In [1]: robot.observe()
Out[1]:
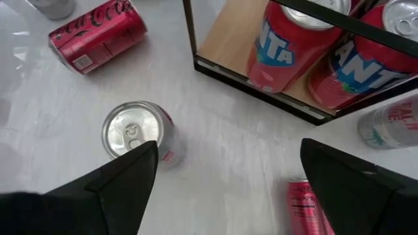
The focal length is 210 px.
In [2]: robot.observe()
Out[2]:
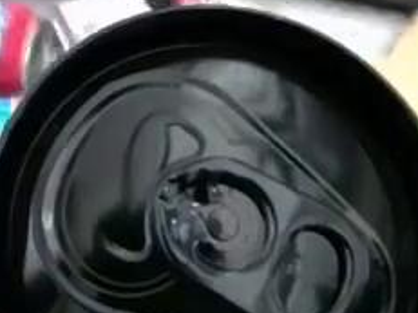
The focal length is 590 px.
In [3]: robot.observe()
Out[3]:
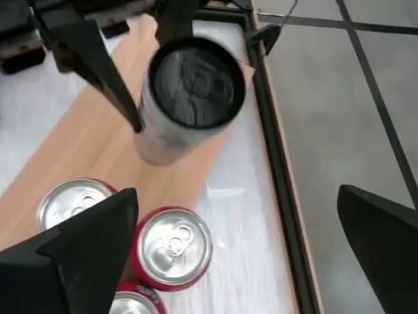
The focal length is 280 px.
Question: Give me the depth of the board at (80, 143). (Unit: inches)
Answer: 13.4 inches.

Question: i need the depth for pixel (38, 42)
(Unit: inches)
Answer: 7.2 inches.

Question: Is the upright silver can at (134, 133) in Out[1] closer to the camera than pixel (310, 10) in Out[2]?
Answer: Yes.

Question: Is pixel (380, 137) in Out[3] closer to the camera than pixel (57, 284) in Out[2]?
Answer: No.

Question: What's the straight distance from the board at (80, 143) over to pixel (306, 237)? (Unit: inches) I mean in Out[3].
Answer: 12.9 inches.

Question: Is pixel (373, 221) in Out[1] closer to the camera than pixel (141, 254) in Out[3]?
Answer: Yes.

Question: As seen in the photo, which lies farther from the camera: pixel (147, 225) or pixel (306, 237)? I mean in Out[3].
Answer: Pixel (306, 237).

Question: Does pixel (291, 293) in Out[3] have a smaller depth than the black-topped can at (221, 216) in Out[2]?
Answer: No.

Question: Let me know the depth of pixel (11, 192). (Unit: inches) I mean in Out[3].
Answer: 12.0 inches.

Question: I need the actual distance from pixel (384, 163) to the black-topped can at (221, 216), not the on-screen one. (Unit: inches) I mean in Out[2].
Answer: 0.9 inches.

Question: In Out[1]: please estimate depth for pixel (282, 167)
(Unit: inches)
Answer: 11.5 inches.

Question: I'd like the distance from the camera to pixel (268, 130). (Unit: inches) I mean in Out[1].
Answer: 12.1 inches.

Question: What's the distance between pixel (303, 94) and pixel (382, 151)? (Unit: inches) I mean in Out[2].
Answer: 0.5 inches.

